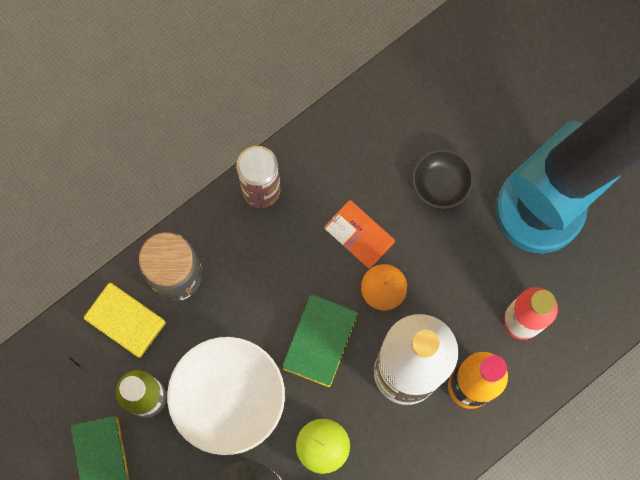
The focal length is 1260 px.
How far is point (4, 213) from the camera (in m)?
2.50
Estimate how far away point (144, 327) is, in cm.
168.3
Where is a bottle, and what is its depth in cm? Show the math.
Position in the image: (415, 359)
Edges: (388, 333), (439, 384)
Size in pixels = √((439 - 388)² + (384 - 333)²) = 72 px
Actual size ≈ 8.3 cm
Distance = focal length × actual size / size in pixels = 1260 × 8.3 / 72 = 145.2 cm
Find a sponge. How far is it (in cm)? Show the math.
Position in the image: (125, 320)
Edges: (96, 300), (153, 340)
Size in pixels = √((153 - 96)² + (340 - 300)²) = 70 px
Actual size ≈ 9.4 cm
Distance = focal length × actual size / size in pixels = 1260 × 9.4 / 70 = 169.2 cm
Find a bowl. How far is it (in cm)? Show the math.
Position in the image: (226, 396)
Edges: (184, 437), (267, 354)
Size in pixels = √((267 - 184)² + (437 - 354)²) = 117 px
Actual size ≈ 15.3 cm
Distance = focal length × actual size / size in pixels = 1260 × 15.3 / 117 = 164.8 cm
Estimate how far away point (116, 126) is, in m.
2.54
